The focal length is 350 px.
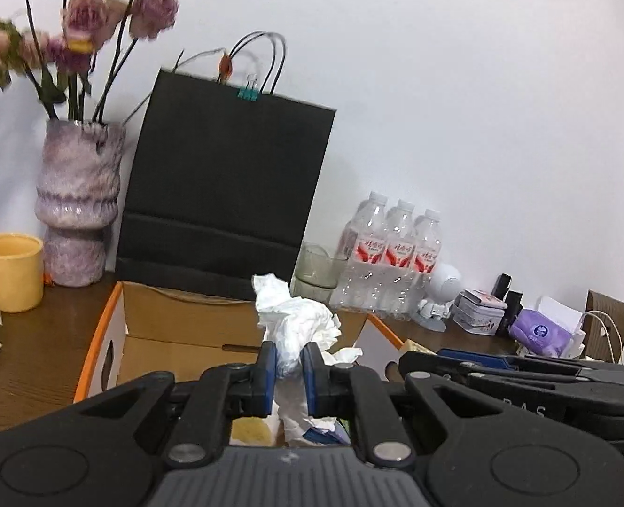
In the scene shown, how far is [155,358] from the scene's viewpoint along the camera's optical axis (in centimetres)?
35.1

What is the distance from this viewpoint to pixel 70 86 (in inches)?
12.89

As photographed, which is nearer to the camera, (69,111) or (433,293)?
(69,111)

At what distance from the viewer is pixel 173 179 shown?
1.406ft

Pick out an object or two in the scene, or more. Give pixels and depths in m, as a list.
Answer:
- box (161, 325): 0.379 m

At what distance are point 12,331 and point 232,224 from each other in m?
0.32

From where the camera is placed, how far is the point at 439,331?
2.227 feet

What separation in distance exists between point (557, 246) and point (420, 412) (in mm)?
1019

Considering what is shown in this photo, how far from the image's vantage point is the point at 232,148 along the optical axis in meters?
0.44

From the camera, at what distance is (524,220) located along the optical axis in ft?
2.50

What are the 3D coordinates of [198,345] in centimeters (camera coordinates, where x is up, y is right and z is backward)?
(-11.2, -13.8, -40.3)

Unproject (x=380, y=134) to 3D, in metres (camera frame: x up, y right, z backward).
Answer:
(0.215, 0.125, -0.602)

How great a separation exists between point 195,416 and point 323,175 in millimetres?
560

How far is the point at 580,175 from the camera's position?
2.568 ft

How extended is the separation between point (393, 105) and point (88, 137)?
0.50 meters

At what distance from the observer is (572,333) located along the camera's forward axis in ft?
1.87

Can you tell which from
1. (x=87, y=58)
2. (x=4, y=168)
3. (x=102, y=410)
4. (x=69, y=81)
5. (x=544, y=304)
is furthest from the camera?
(x=544, y=304)

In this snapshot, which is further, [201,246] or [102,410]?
[201,246]
